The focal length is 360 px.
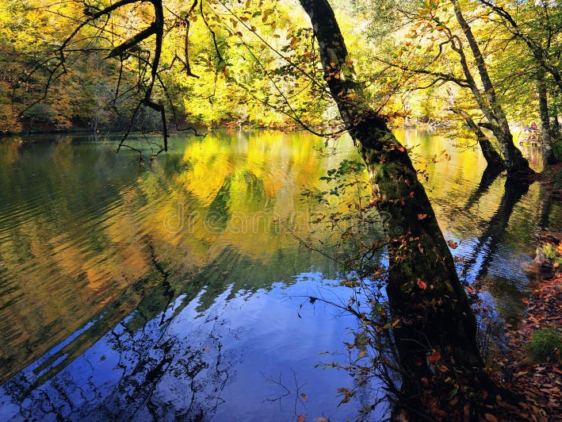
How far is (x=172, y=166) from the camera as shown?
20.6m

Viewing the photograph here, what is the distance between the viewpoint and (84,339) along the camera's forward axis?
5.63 m

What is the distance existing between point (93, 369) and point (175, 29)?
4698mm

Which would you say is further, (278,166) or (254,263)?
(278,166)

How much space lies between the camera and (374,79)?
182 inches

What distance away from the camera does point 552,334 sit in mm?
4544

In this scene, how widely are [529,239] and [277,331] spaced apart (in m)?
7.71

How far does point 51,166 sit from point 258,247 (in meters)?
15.8

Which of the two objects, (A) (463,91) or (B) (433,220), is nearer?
(B) (433,220)

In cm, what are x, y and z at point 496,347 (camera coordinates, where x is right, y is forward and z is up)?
(298, 499, -188)

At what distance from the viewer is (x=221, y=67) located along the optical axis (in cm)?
351

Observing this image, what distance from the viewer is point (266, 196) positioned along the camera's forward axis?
14.5 metres

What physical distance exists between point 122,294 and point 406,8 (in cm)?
1499

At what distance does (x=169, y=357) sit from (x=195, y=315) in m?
1.15

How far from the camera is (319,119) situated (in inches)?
229

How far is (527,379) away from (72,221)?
37.7 feet

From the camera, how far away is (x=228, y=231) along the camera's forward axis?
10477 mm

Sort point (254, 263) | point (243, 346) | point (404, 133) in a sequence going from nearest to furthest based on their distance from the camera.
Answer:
point (243, 346)
point (254, 263)
point (404, 133)

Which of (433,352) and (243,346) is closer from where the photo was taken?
(433,352)

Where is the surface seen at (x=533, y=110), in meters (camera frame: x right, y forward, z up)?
(14.97, 21.39, 5.94)

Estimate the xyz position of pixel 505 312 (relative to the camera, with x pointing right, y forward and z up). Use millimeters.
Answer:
(3697, 5957, -1664)

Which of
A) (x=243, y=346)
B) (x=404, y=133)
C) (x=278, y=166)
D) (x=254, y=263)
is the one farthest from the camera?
(x=404, y=133)

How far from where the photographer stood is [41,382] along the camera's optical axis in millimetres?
4732
